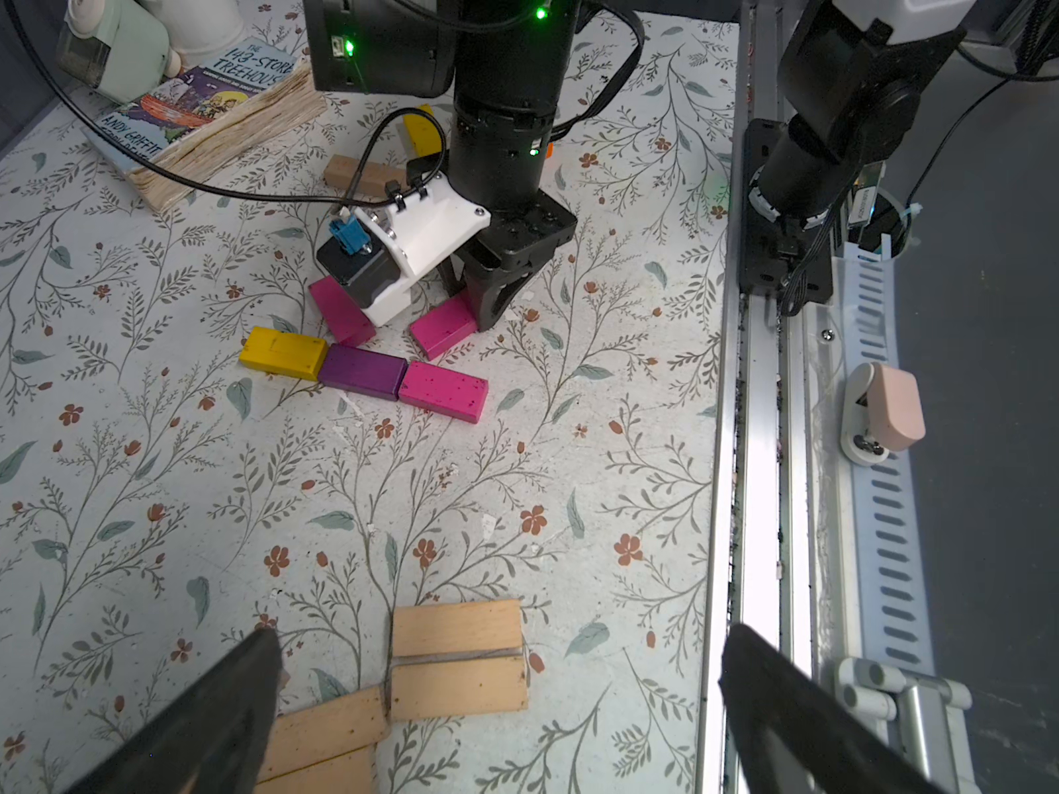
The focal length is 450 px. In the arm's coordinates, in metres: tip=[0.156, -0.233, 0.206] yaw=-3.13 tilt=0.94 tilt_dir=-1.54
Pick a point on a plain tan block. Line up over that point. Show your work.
Plain tan block: pixel (482, 624)
Spot straight below the gripper: (508, 639)
Error right in the image ≈ -0.015 m
Error up in the image ≈ 0.007 m
Image right, in the arm's axes = (cos(yaw), sin(yaw)) = (cos(-3.13), sin(-3.13)) = (-1.000, -0.012)
Image up, in the arm's axes = (-sin(yaw), cos(yaw)) = (0.012, -1.000)
Move = error right × image right + error up × image up = -0.015 × (-1.000, -0.012) + 0.007 × (0.012, -1.000) = (0.015, -0.007) m
Goal = tip + move = (0.156, -0.233) + (0.015, -0.007) = (0.171, -0.240) m
Distance to move = √(0.015² + (-0.007)²) = 0.017 m
Lined up before the move (within 0.02 m)? 0.017 < 0.02, so yes
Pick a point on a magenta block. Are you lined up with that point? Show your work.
Magenta block: pixel (438, 390)
Spot straight below the gripper: (508, 639)
Error right in the image ≈ -0.047 m
Error up in the image ≈ 0.149 m
Image right, in the arm's axes = (cos(yaw), sin(yaw)) = (cos(-3.13), sin(-3.13)) = (-1.000, -0.012)
Image up, in the arm's axes = (-sin(yaw), cos(yaw)) = (0.012, -1.000)
Move = error right × image right + error up × image up = -0.047 × (-1.000, -0.012) + 0.149 × (0.012, -1.000) = (0.049, -0.148) m
Goal = tip + move = (0.156, -0.233) + (0.049, -0.148) = (0.205, -0.381) m
Distance to move = √(0.049² + (-0.148)²) = 0.156 m
Lined up (within 0.02 m)? 0.156 ≥ 0.02, so no
